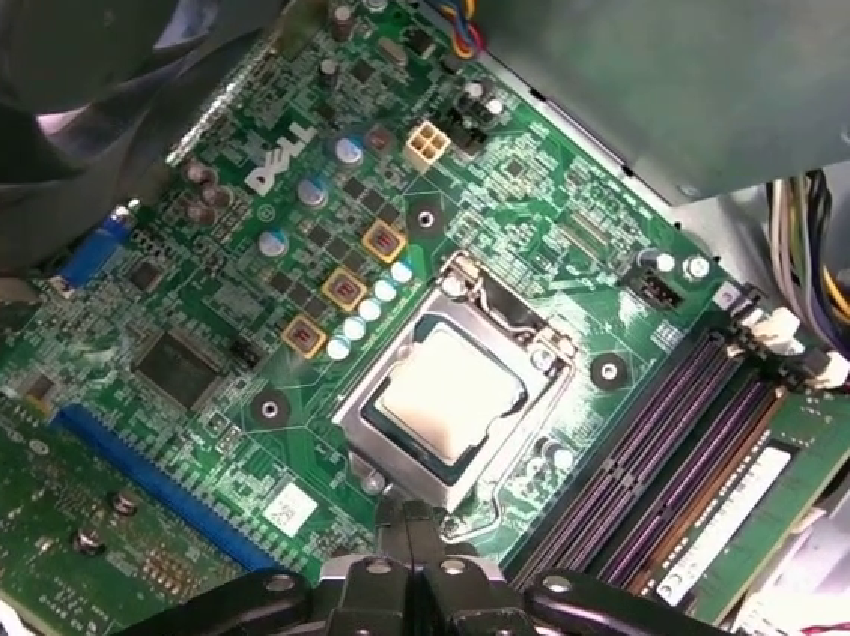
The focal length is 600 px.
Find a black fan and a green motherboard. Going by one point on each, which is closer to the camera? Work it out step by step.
Black fan: at (59, 50), depth ~ 8.2 cm
Green motherboard: at (215, 343), depth ~ 18.1 cm
Depths: 8.2 < 18.1
Closer to the camera: black fan
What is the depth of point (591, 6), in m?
0.146
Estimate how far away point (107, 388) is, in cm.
17.9
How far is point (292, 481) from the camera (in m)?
0.182
